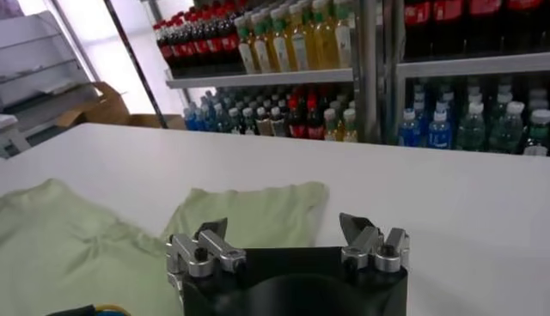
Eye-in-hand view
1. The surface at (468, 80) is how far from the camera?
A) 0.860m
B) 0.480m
A
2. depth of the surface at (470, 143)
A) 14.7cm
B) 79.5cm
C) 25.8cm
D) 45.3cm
B
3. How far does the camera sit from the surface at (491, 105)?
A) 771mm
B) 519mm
A
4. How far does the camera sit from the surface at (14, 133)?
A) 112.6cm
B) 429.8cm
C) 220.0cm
A
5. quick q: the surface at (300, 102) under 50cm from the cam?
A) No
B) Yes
A
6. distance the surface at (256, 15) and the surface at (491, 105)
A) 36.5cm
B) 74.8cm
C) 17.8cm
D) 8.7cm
B
